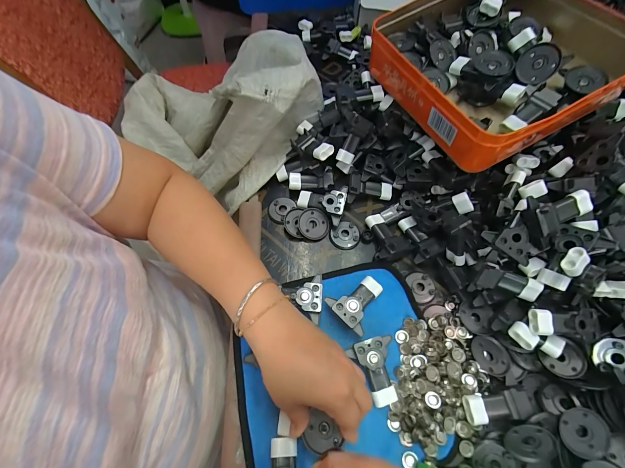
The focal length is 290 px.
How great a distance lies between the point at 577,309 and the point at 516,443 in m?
0.149

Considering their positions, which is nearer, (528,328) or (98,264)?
(98,264)

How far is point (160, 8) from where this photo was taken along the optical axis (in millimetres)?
1692

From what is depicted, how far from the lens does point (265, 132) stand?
37.2cm

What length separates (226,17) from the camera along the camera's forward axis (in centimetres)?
115.6

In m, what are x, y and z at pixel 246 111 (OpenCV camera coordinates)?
(-0.080, -0.149, 0.347)

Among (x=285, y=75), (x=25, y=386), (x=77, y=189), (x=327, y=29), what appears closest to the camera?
(x=25, y=386)

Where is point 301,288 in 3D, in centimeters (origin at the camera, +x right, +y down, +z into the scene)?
(-1.2, 6.3, 33.1)

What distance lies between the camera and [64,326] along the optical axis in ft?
0.630

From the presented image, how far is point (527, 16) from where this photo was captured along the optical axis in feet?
1.285

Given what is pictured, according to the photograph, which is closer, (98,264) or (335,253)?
(98,264)

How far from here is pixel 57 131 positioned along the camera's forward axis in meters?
0.205

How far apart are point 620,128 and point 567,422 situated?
1.013 feet

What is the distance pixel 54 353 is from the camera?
18.4 cm

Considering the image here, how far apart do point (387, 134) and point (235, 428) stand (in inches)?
15.62

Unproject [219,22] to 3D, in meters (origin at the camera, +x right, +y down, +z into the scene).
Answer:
(-0.389, -0.889, 1.196)

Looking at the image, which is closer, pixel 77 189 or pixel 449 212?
pixel 77 189

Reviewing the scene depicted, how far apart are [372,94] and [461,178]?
6.68 inches

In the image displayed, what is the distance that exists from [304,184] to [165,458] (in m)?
0.335

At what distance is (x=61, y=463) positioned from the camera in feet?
0.583

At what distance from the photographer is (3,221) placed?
17.0 cm

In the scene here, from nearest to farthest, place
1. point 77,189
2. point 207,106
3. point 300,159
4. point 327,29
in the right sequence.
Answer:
point 77,189, point 300,159, point 327,29, point 207,106

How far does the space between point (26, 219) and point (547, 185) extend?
0.472 metres
